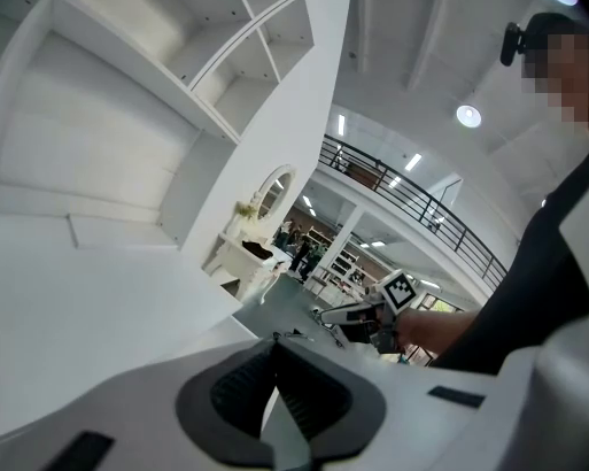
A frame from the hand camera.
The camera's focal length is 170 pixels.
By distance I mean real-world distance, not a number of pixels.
- straight-line distance pixel (133, 157) to pixel (264, 146): 0.874 meters
- pixel (199, 278) camera distance: 0.562 meters
- depth of pixel (172, 152): 0.600 meters
- measured depth of pixel (302, 183): 2.353 meters
- pixel (309, 164) camera range: 2.196 meters
- pixel (133, 157) vs pixel (264, 146) farther: Pixel (264, 146)
- camera-to-pixel (176, 369) distance: 0.054 meters
- pixel (176, 369) → pixel (172, 152) length: 0.826 meters
